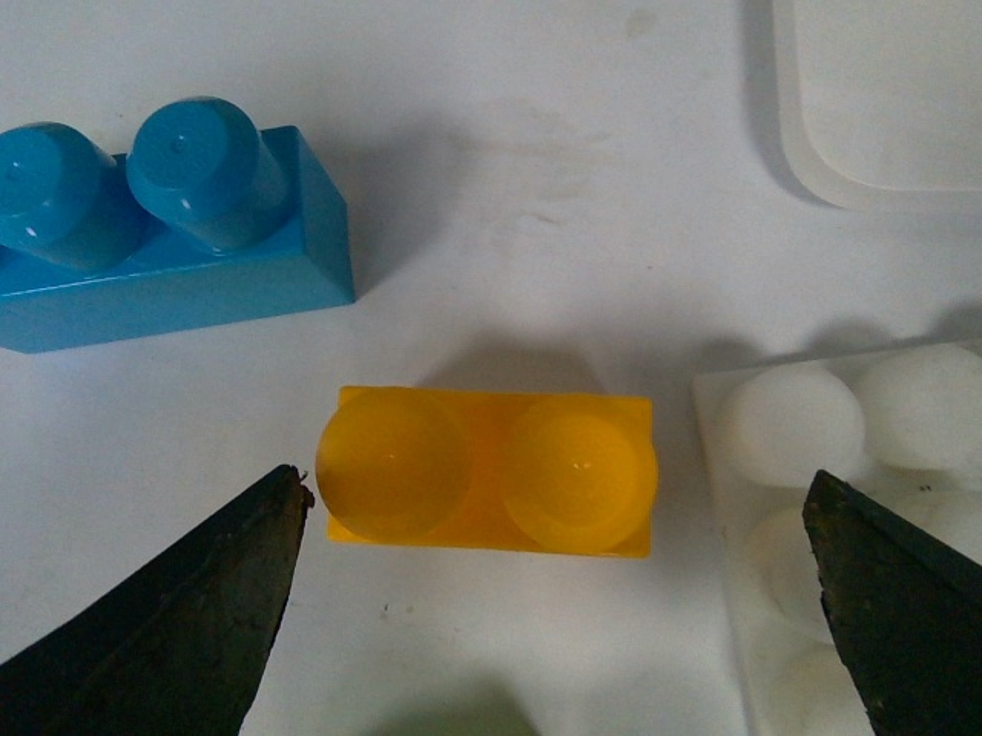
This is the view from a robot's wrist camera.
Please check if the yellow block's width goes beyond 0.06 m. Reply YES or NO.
NO
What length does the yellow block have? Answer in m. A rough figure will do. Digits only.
0.06
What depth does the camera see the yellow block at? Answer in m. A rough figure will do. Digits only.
0.10
